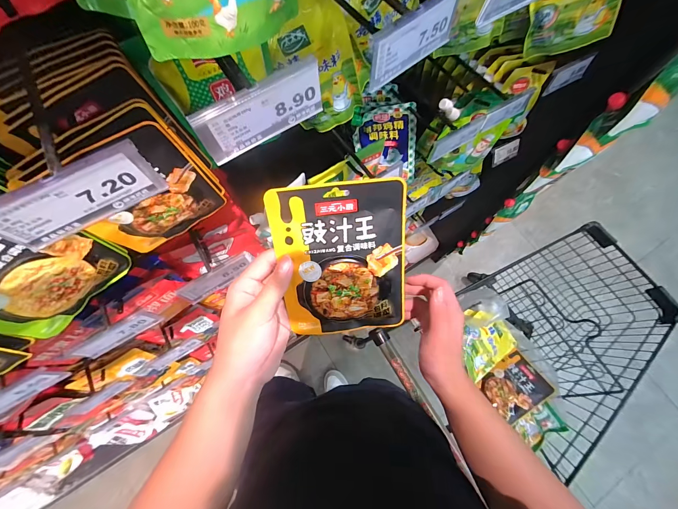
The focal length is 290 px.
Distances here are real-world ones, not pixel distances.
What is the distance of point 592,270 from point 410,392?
802mm

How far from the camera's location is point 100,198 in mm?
203

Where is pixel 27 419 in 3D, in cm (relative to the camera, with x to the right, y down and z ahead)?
(-64.9, 34.3, 61.0)

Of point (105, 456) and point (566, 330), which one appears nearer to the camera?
point (566, 330)

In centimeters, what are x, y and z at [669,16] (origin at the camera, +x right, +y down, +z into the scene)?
(48.1, -34.5, 42.4)

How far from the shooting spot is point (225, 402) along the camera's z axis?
10.58 inches

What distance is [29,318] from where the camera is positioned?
308 millimetres

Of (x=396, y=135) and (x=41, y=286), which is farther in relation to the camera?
(x=396, y=135)

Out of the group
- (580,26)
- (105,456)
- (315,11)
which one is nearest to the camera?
(315,11)

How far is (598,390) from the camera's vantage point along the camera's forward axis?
2.291 ft

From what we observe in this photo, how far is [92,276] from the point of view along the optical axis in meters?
0.333

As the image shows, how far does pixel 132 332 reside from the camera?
39.4 centimetres

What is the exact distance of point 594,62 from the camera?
0.539m

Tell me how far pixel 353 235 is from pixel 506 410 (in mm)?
656

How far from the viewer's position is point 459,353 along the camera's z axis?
35.5cm

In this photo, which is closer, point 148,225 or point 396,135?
point 148,225

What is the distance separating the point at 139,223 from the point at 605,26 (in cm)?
75.6

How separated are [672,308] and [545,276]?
329mm

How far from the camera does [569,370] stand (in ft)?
2.661

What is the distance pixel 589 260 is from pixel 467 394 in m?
0.858

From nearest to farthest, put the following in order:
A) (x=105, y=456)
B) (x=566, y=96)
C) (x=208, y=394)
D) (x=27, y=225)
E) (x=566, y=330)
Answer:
(x=27, y=225), (x=208, y=394), (x=566, y=96), (x=566, y=330), (x=105, y=456)

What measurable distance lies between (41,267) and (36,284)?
1.8 cm

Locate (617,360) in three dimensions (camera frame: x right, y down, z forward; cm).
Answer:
(73.3, 27.8, 76.7)
